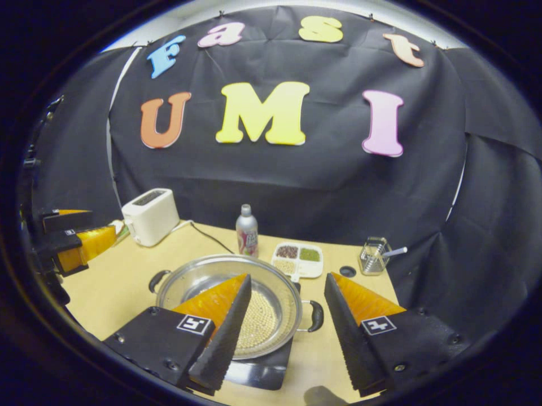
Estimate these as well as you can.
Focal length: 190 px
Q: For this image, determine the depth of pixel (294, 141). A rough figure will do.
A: About 63 centimeters.
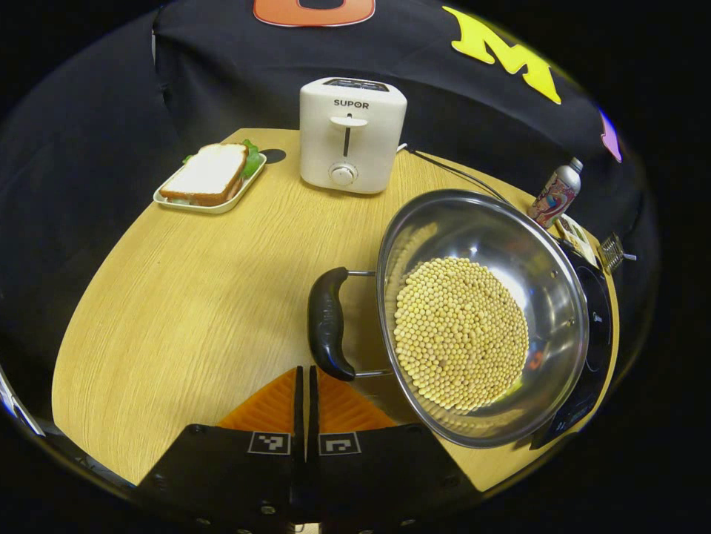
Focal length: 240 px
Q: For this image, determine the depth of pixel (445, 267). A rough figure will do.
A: About 25 centimeters.
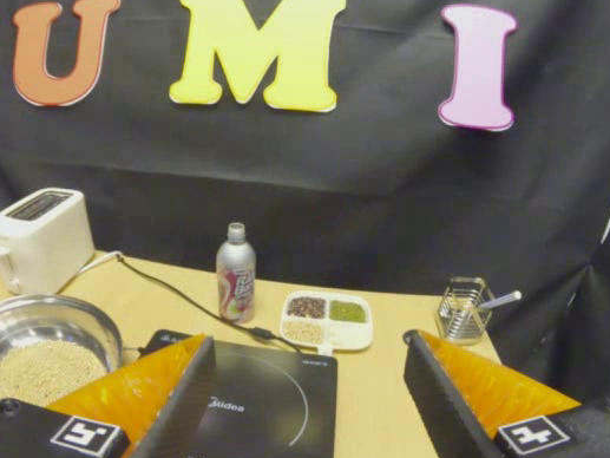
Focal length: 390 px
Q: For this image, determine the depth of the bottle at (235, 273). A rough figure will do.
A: About 59 centimeters.
